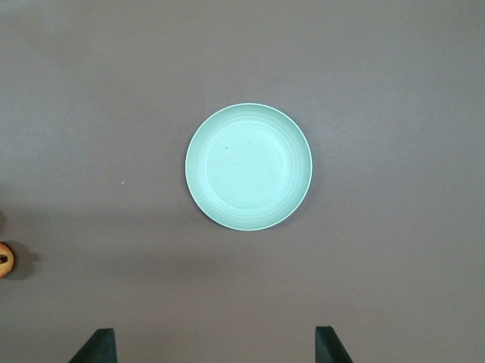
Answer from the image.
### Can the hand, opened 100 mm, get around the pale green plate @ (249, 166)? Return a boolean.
false

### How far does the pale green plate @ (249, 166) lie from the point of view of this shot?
Its depth is about 62.0 cm.

